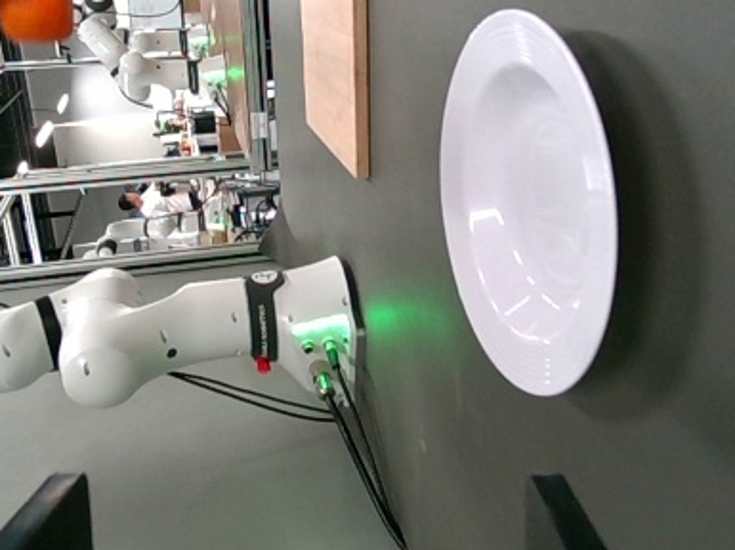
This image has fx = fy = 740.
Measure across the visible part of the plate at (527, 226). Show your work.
Physical size ≈ 21.1 cm
Opposite edges: (509, 9), (548, 395)
Apparent size = √((548 - 509)² + (395 - 9)²) = 388 px
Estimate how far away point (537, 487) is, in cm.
14.0
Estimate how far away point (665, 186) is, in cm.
33.9
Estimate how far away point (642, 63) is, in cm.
34.7
